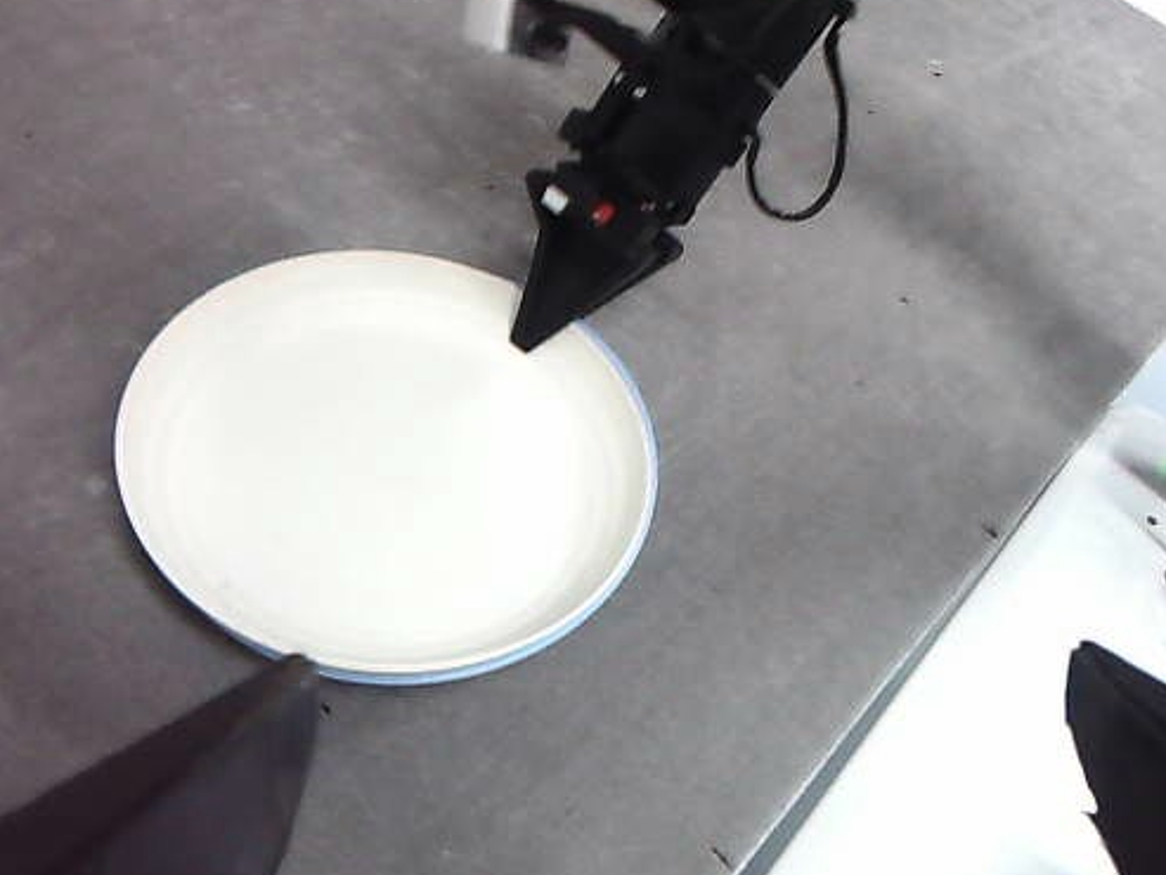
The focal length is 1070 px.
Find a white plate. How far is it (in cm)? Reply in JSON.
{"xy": [372, 455], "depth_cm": 47.2}
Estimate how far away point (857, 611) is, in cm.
48.9
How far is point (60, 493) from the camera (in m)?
0.43
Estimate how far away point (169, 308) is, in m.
0.50
